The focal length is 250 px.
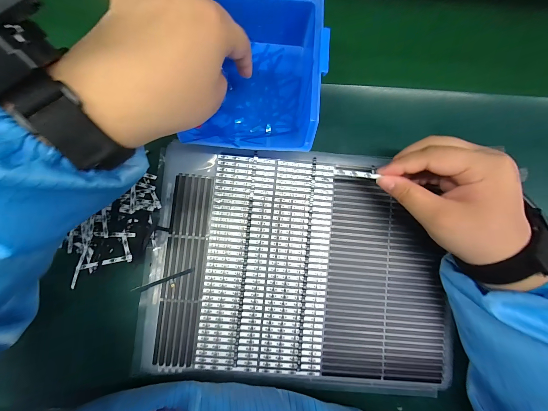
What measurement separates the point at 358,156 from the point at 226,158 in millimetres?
142

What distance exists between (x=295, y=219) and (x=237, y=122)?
0.120 m

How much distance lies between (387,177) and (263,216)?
0.403 ft

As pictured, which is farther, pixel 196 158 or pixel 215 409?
pixel 196 158

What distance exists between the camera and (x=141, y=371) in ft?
0.786

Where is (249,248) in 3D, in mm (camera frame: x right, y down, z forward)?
(-25, 44, 253)

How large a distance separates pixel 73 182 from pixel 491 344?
12.97 inches

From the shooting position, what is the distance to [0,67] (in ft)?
0.350

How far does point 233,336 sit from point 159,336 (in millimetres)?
72

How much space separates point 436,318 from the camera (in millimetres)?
259

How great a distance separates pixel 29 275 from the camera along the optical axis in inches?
6.94

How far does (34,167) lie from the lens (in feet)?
0.367

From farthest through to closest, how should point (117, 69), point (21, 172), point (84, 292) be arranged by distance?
point (84, 292) → point (117, 69) → point (21, 172)

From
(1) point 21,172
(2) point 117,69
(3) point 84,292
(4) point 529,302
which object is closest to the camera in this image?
(1) point 21,172

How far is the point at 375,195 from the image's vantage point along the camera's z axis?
26.6cm

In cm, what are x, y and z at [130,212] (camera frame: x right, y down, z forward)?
(-14.3, 0.7, 24.8)

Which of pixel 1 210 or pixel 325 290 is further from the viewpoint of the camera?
pixel 325 290

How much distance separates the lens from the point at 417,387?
0.251 metres

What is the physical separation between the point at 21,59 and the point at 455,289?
0.333m

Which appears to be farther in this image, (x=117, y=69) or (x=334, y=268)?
(x=334, y=268)

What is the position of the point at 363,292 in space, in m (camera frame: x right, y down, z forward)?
(0.093, 0.090, 0.257)

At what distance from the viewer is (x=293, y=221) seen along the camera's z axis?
10.17 inches

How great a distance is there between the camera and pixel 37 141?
12.2cm
